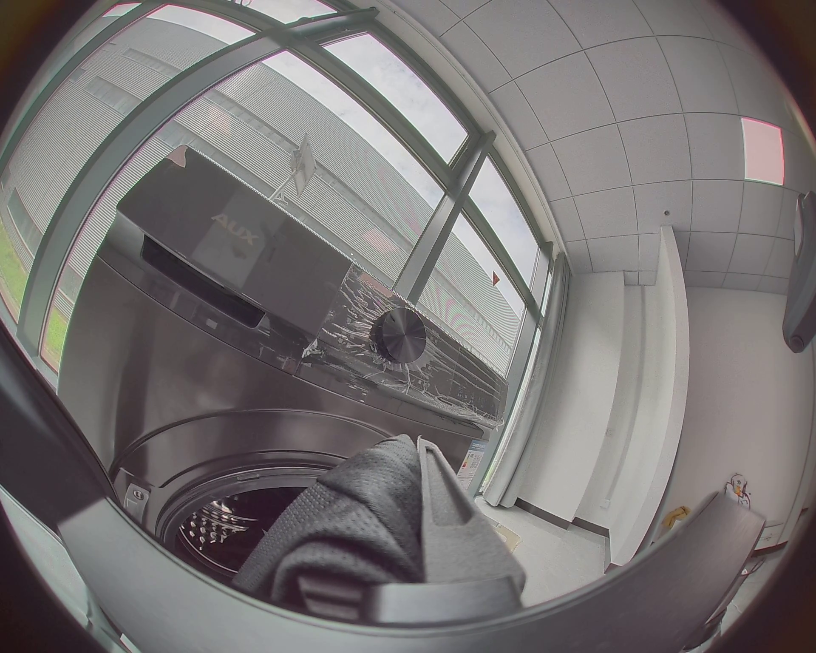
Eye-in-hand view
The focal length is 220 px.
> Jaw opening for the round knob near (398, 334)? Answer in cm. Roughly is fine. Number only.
6
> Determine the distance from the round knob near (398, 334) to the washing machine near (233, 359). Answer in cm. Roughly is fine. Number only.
15
